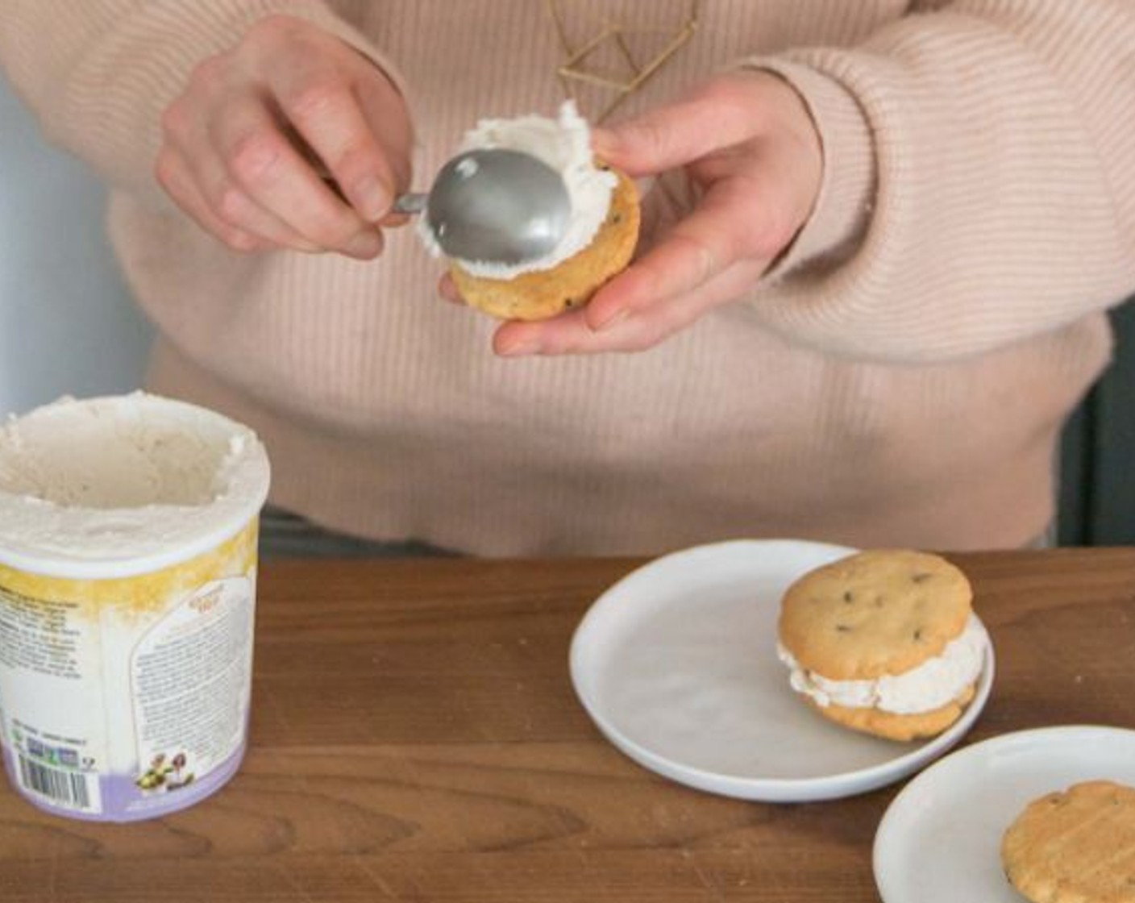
Question: The cookie with ice cream at pixel (583,235) less wide than 0.2m?
Answer: yep

Question: What depth would a depth sensor at the camera report for the white ceramic plate at pixel (728,680)? Measure in metres. Number only.
Answer: 1.131

Question: How far does the cookie with ice cream at pixel (583,235) lie from the point of view of this shot? Measure in metres. Number only.
Answer: 1.047

Question: How much is the width of the white ceramic plate at pixel (728,680)? Measure in metres. Number only.
Answer: 0.133

Question: So how far is the cookie with ice cream at pixel (583,235) from the white ceramic plate at pixel (728,680)? Measure in metres. Number only.
Answer: 0.190

